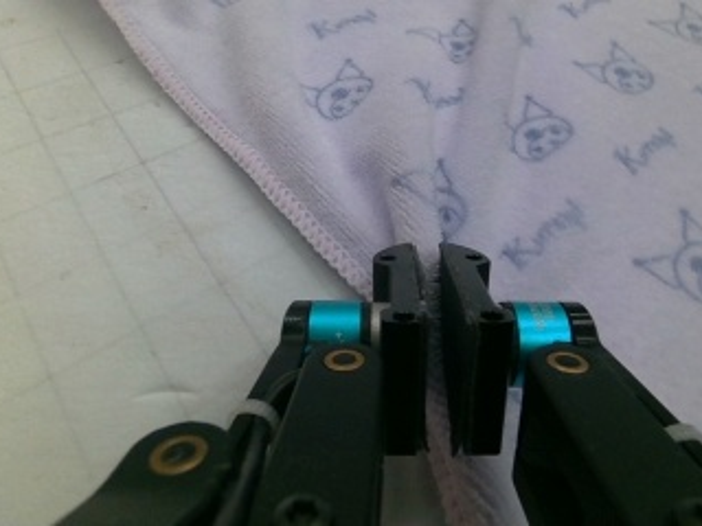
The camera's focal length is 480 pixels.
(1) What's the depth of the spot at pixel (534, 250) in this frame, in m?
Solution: Approximately 0.109 m.
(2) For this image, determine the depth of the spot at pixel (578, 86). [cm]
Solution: Approximately 15.8 cm.
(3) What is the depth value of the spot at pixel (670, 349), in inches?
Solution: Approximately 3.7 in.
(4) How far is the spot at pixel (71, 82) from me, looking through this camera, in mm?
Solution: Approximately 155 mm.
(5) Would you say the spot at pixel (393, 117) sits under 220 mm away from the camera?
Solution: Yes.
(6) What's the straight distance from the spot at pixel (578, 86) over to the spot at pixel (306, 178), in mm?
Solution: Approximately 105 mm.
